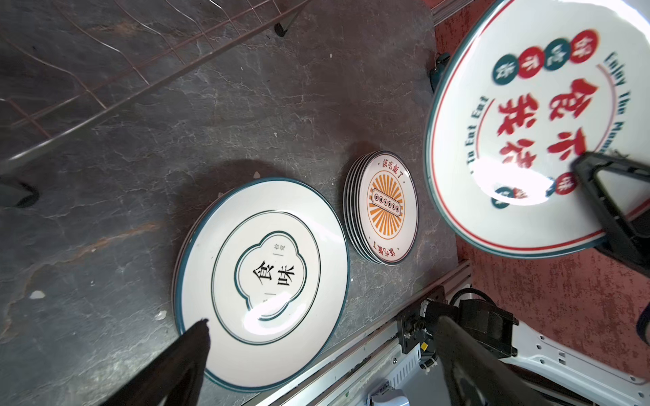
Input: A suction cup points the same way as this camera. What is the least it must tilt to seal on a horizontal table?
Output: Approx. 41 degrees
